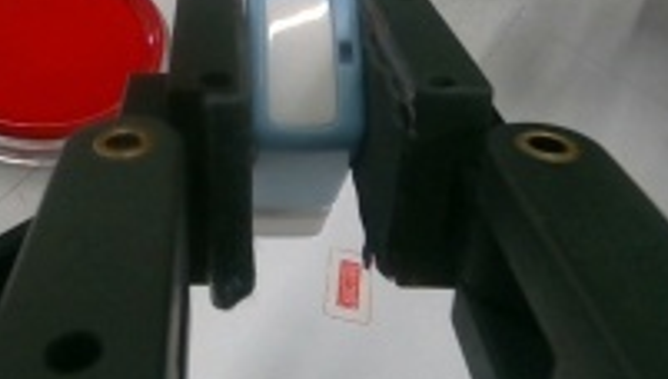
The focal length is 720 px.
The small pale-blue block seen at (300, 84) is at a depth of 4.0 inches.
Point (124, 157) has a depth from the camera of 3.0 inches.
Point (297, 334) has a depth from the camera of 8.1 inches.
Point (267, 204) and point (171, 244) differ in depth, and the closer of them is point (171, 244).
